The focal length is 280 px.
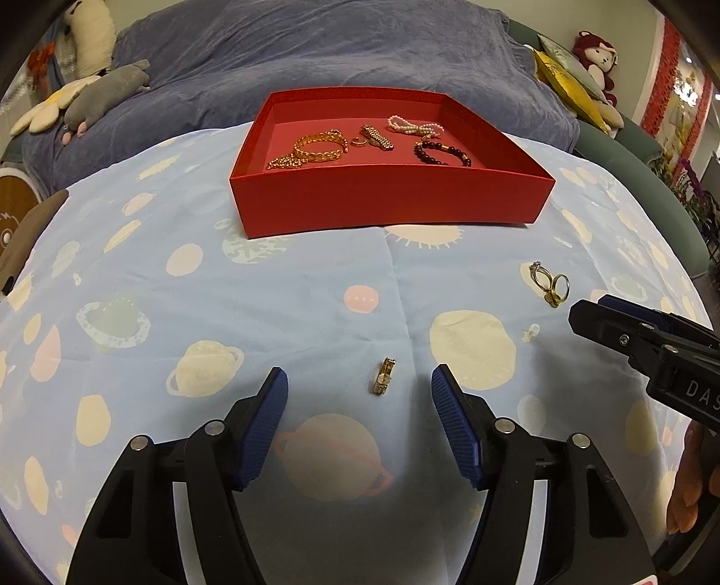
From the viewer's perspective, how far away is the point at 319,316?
0.148m

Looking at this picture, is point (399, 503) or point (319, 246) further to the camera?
point (319, 246)

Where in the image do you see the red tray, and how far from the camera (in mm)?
[387, 203], 176 mm

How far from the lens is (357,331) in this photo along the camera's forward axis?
14.4cm

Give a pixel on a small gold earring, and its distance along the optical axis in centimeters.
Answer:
(384, 381), 12.7 centimeters

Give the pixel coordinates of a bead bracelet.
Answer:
(443,153)

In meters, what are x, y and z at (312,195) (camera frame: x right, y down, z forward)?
(-0.030, -0.066, 0.161)

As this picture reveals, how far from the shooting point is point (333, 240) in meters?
0.182

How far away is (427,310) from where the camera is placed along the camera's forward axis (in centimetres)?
15.5

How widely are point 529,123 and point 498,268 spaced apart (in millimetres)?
974

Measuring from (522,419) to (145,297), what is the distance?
9.34 inches

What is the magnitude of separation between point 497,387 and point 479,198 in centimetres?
13.2

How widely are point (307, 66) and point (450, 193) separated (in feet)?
2.588

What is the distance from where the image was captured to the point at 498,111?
0.693 meters

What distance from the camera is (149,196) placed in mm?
207

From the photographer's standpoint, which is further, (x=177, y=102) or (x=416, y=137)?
(x=177, y=102)

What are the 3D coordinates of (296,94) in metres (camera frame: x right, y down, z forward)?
(-0.083, -0.265, 0.277)

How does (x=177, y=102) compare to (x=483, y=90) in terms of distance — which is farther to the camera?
(x=483, y=90)

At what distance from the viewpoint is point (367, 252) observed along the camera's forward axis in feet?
0.582

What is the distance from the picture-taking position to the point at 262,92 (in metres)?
0.566

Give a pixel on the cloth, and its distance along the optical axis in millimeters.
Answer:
(270, 324), 142 millimeters
